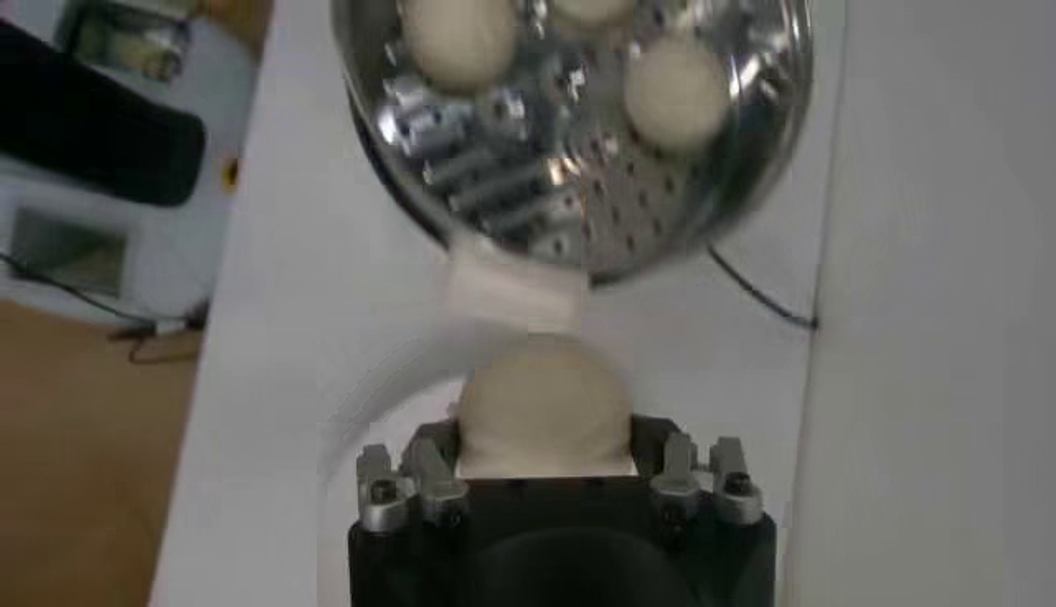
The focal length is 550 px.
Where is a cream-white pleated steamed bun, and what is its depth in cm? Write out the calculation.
Position in the image: (459, 32)
Opposite edges: (408, 47), (515, 47)
Apparent size = 515 − 408 = 107 px
True size ≈ 7.1 cm
Depth = focal length × true size / apparent size = 550 × 7.1 / 107 = 36.5 cm
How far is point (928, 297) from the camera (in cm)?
48.8
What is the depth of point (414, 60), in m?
0.366
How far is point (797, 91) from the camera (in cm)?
34.3
